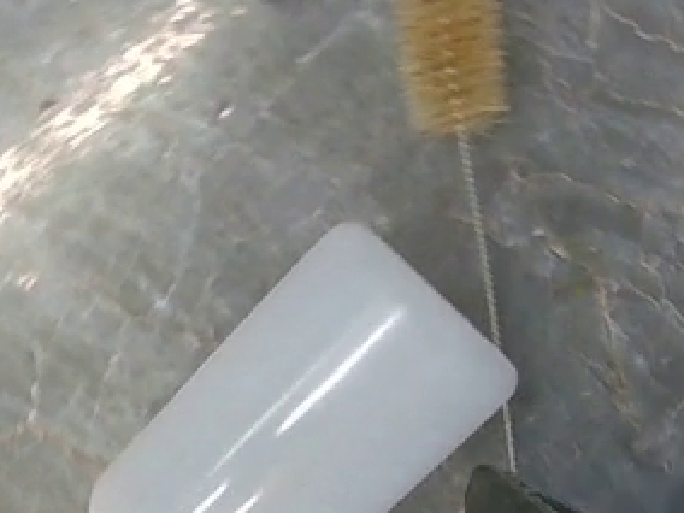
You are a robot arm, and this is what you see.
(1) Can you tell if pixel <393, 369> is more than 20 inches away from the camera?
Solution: Nope
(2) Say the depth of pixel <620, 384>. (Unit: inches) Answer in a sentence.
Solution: It's about 10.3 inches away.
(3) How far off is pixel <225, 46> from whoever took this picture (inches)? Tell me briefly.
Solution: Estimated at 10.3 inches.
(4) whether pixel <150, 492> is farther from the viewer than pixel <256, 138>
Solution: Nope
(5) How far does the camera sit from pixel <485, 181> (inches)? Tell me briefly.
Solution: Around 10.3 inches.
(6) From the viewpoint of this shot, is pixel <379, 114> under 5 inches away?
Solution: Nope
